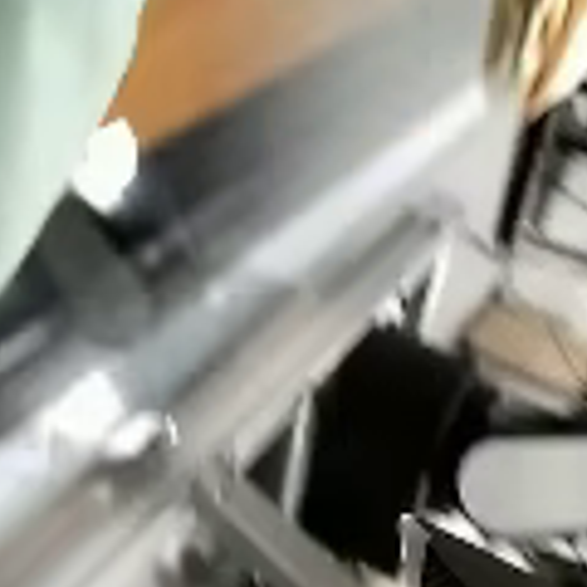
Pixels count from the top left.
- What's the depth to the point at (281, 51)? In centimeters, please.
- 52.7 cm
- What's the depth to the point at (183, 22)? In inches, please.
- 17.5 in
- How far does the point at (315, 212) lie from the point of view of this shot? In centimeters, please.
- 61.9 cm
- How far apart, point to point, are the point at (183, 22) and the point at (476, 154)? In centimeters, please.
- 50.9 cm
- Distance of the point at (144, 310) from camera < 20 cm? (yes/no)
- no
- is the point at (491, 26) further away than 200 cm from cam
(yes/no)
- no
